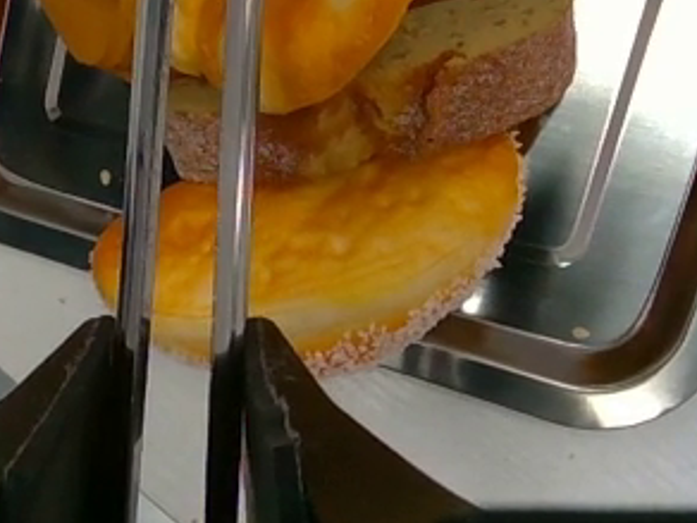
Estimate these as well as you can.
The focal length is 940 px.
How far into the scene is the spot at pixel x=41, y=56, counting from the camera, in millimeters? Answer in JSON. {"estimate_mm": 305}
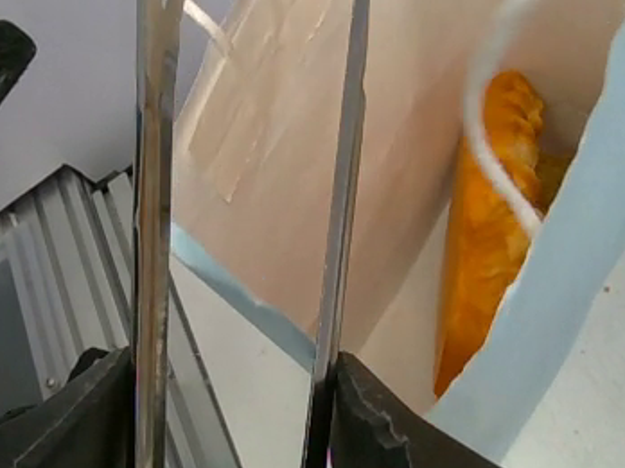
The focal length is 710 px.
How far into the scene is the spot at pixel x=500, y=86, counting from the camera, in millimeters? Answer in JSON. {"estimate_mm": 395}
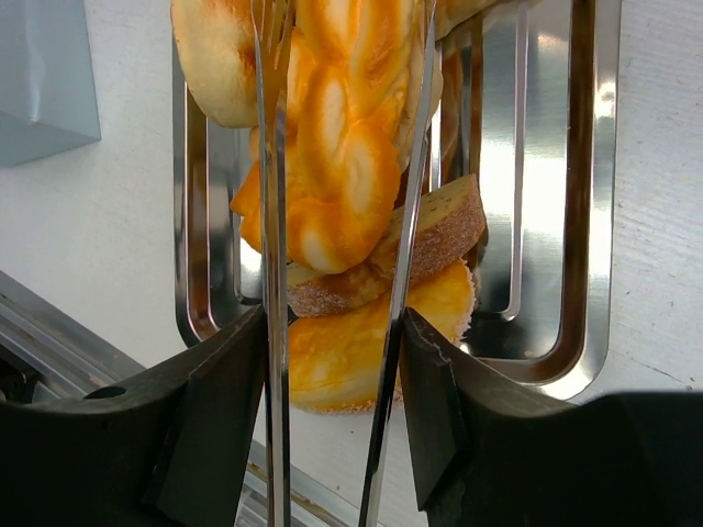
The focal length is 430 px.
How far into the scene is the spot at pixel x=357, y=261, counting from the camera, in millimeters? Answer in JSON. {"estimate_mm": 180}
